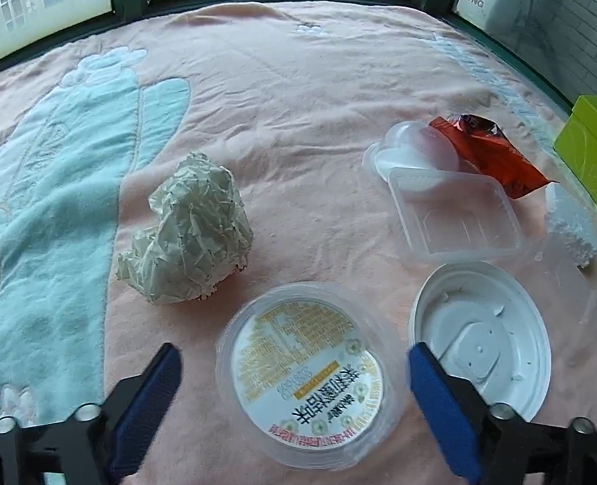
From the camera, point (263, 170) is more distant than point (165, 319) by 5.7 cm.
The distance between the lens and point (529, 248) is 19.7 cm.
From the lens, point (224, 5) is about 34.8 cm away.
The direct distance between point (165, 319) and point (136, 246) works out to 3.8 cm.
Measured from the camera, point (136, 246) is 12.6 cm away.
